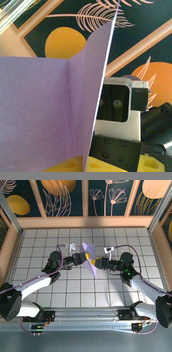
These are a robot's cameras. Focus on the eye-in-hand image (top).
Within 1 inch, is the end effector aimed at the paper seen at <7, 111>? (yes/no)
No
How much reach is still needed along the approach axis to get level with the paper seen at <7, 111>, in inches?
About 2.2 inches along the axis.
